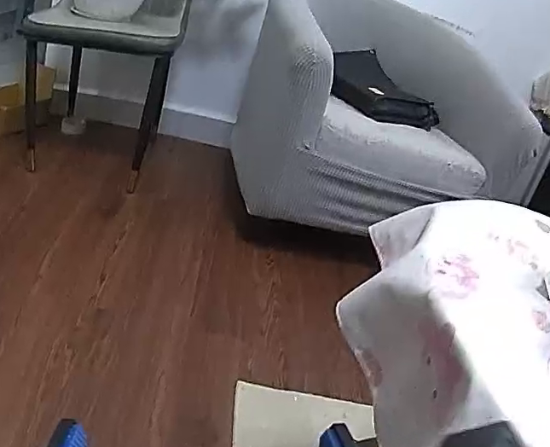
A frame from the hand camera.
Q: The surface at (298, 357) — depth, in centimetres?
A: ~101.3 cm.
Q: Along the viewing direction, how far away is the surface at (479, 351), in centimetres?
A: ~28.3 cm.
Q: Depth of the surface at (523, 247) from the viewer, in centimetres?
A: ~45.0 cm.
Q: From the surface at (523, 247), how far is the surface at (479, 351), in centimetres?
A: ~20.8 cm.
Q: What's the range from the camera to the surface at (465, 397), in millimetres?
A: ~262 mm.
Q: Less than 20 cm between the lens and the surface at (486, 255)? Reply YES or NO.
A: NO.
